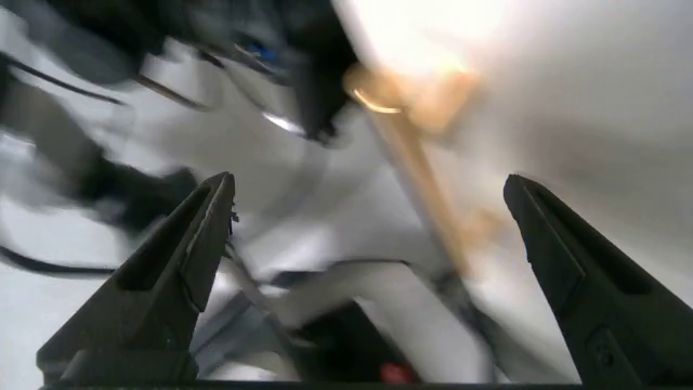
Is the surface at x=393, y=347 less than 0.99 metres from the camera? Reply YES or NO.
YES.
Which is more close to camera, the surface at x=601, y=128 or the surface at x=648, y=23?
surface at x=648, y=23
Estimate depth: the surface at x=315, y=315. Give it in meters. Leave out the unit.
0.600
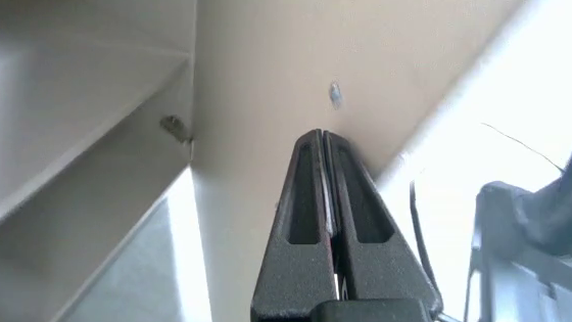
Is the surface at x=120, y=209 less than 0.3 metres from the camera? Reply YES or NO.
NO.
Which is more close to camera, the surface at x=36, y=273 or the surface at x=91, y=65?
surface at x=91, y=65
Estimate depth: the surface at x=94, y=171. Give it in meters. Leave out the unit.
0.641
